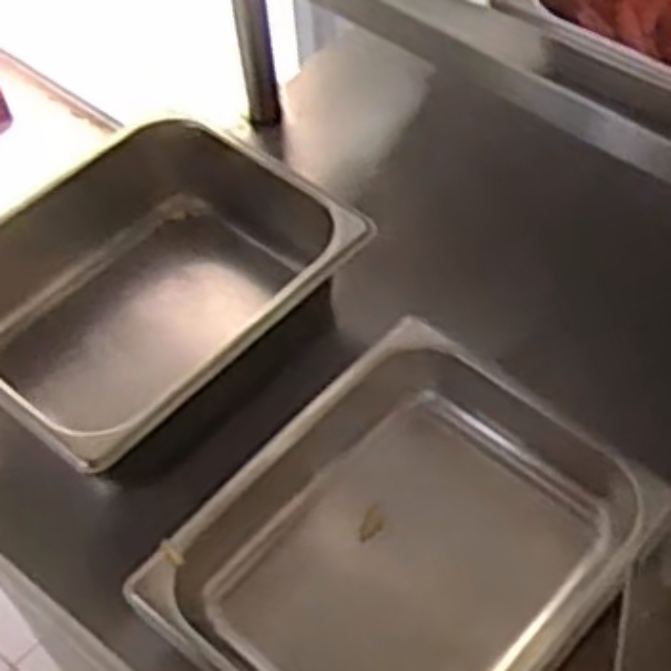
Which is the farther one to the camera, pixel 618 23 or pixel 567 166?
pixel 567 166

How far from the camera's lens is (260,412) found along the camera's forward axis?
0.967m

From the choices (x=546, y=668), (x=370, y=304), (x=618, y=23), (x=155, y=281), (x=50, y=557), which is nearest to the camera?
(x=546, y=668)

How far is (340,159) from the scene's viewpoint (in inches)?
47.74

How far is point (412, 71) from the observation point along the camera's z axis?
45.20 inches

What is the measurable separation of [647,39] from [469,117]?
0.320 m

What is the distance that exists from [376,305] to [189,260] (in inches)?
9.81

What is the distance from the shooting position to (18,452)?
970mm

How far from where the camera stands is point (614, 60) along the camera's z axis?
0.793m

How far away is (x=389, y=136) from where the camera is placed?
1192mm

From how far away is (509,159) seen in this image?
3.722ft

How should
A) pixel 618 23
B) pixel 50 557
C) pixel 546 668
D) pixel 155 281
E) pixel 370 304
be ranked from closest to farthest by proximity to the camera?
1. pixel 546 668
2. pixel 618 23
3. pixel 50 557
4. pixel 155 281
5. pixel 370 304

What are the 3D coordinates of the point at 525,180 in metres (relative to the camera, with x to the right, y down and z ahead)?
(0.191, -0.156, 1.133)

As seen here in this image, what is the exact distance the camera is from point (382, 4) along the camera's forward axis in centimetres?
93.3

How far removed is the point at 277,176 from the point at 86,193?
178 millimetres

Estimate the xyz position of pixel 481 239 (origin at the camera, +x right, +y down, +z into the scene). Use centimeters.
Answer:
(15.2, -9.9, 116.8)

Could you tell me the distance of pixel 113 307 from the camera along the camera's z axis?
3.404ft

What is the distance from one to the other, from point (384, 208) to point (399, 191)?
2.6cm

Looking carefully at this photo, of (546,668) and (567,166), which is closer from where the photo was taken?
(546,668)

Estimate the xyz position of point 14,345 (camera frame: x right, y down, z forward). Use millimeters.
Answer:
(-287, 10, 1010)

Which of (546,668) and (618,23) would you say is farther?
(618,23)

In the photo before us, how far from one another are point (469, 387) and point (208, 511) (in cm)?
23.3

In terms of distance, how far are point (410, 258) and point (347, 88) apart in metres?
0.187
